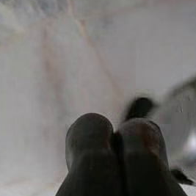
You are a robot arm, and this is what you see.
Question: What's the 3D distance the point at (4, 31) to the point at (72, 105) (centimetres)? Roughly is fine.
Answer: 20 cm.

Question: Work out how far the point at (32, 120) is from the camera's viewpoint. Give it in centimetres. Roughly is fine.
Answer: 61 cm.

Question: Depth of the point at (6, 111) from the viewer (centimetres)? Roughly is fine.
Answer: 60 cm.

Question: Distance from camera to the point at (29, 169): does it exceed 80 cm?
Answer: No.

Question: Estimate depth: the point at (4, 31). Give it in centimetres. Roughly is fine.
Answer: 60 cm.

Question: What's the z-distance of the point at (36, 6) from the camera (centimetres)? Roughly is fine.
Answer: 60 cm.

